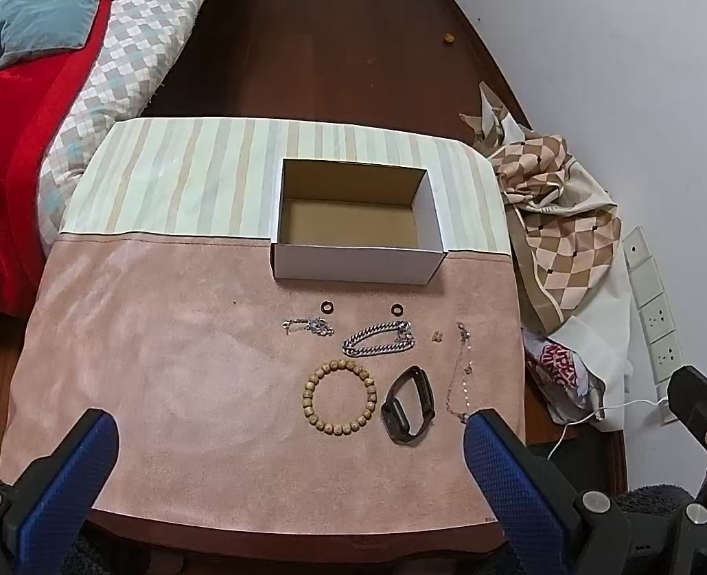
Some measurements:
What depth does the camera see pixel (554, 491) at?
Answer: 3.0 in or so.
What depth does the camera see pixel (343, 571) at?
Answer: 27.5 in or so.
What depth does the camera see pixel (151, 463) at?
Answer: 13.8 in or so.
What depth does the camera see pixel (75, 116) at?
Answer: 19.9 in or so.
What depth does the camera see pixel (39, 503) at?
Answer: 2.3 in or so.
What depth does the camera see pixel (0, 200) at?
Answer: 16.8 in or so.
